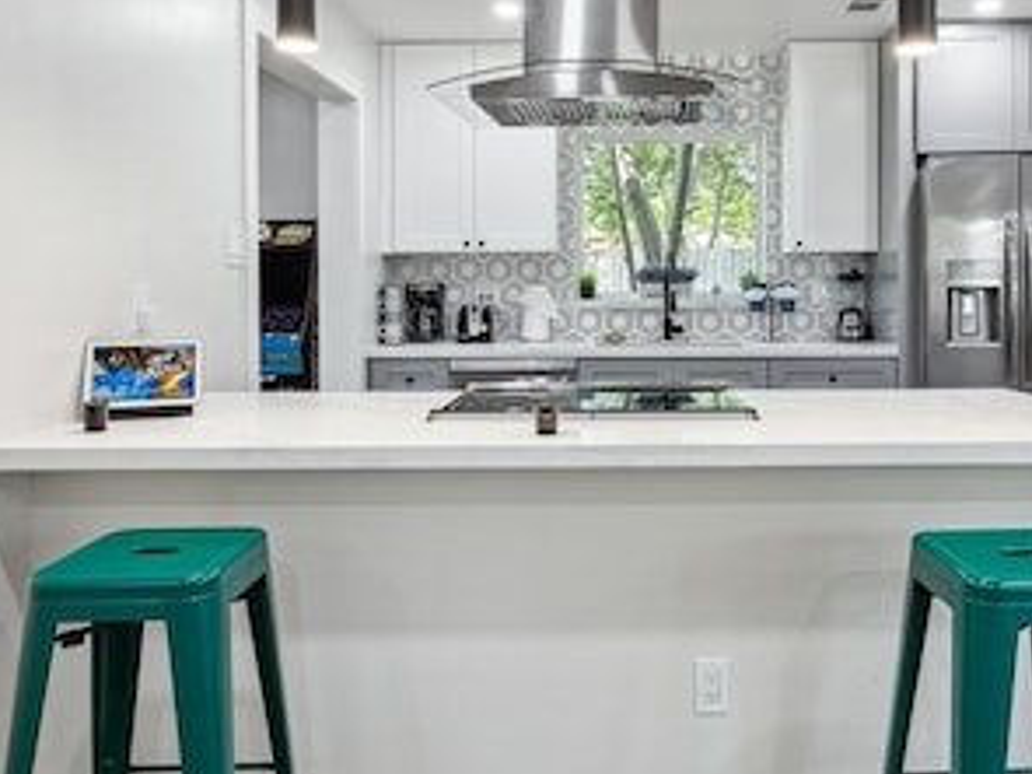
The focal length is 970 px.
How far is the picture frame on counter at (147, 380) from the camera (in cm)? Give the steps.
Opposite edges: (82, 375), (201, 375)
Actual span ≈ 26.3 cm
Span in the image = 201 - 82 = 119 px
Distance from the camera = focal length × actual span / span in the image = 970 × 26.3 / 119 = 214.4 cm
